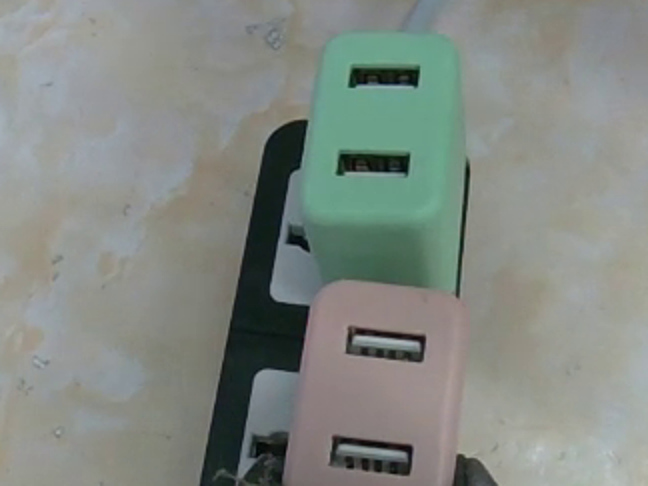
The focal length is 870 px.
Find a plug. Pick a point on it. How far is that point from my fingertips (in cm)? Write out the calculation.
Where the fingertips would meet: pixel (372, 482), depth ≈ 14.9 cm
Plug: pixel (373, 449), depth ≈ 12.9 cm
Ahead = object depth - fingertip depth = 12.9 - 14.9 = -2.0 cm
Right of the fingertips ≈ 0.0 cm
Down from the fingertips ≈ -0.8 cm
Total distance = √(ahead² + right² + down²) = √((-2.0)² + 0.0² + (-0.8)²) = 2.2 cm
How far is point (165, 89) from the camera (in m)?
0.241
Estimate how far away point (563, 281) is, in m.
0.224
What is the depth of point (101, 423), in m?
0.208
